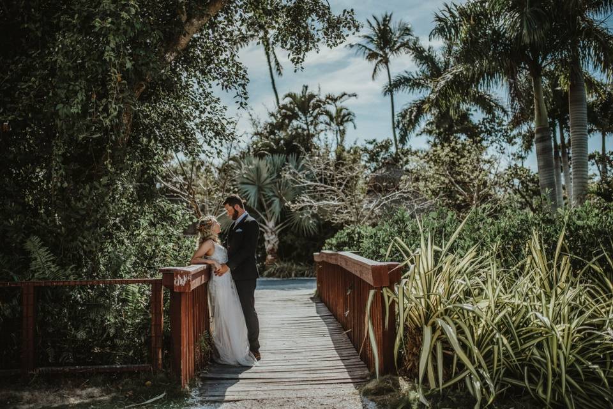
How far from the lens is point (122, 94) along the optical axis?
5.05 meters

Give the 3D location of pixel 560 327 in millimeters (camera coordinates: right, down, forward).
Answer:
(1992, 962, 3846)

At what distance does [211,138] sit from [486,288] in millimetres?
4836

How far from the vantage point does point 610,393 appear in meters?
3.44

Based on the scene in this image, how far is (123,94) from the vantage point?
16.6 feet

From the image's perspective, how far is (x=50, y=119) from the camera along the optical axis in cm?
495

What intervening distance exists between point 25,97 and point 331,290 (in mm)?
5907

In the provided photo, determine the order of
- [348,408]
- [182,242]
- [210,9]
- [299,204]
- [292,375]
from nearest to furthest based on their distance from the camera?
1. [348,408]
2. [292,375]
3. [210,9]
4. [182,242]
5. [299,204]

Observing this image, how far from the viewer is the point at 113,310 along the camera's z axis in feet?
16.9

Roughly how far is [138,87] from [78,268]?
2.20m

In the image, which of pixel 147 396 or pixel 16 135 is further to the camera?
pixel 16 135

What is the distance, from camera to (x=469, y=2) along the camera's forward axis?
14.1 m

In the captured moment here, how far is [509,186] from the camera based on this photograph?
17.7m

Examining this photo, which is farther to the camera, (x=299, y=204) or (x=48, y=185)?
(x=299, y=204)

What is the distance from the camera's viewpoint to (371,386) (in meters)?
4.30

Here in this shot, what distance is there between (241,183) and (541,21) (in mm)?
13097

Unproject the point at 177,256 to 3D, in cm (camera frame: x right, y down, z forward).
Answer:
(-207, 84, 788)

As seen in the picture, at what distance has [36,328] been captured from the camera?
4.83 meters

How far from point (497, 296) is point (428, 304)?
2.16 feet

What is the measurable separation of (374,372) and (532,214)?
3.40 meters

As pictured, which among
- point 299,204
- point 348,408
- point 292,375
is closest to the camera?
point 348,408

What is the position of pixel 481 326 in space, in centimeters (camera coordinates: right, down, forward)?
(144, 100, 403)

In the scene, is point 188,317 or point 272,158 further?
point 272,158
